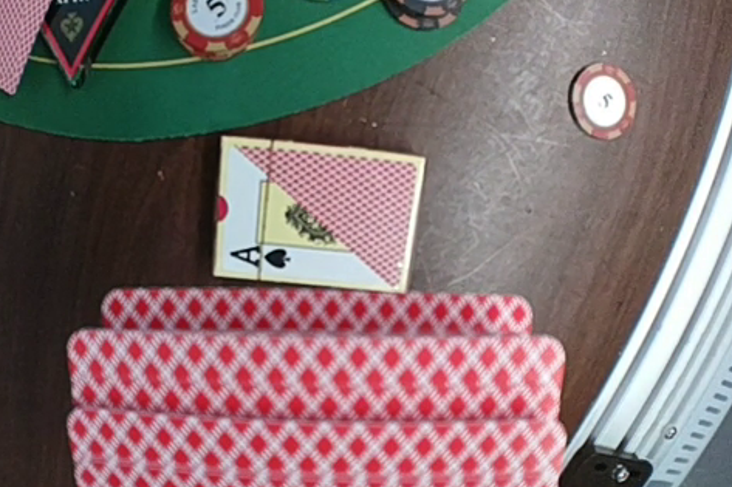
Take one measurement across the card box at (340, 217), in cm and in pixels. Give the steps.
Actual size ≈ 8.9 cm
Edges: (217, 206), (414, 224)
Apparent size = √((414 − 217)² + (224 − 206)²) = 198 px
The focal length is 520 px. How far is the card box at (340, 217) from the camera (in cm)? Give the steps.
Depth = focal length × actual size / apparent size = 520 × 8.9 / 198 = 23.4 cm
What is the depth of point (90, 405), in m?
0.061
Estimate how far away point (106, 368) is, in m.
0.061
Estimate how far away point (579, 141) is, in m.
0.236
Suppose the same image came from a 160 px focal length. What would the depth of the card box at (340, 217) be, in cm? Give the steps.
Depth = focal length × actual size / apparent size = 160 × 8.9 / 198 = 7.2 cm
